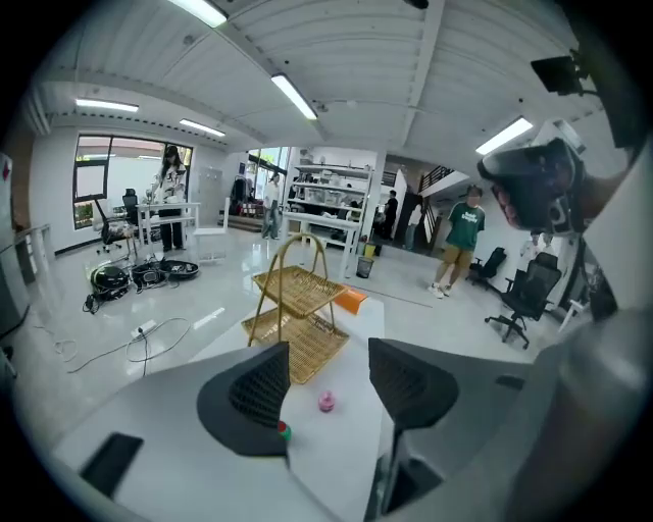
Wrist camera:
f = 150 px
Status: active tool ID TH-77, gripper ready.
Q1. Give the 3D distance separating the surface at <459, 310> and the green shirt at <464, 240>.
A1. about 1.00 m

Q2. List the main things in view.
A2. There is a two-tier wicker basket, a small pink object, black gripper fingers, office chairs, white shelves, tables, cables and several people.

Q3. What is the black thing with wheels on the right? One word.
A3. Chair

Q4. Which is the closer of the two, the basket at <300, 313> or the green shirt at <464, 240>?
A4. the basket

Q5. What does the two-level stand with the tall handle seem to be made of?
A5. Woven wicker or rattan

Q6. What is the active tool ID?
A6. The active tool ID is TH-77.

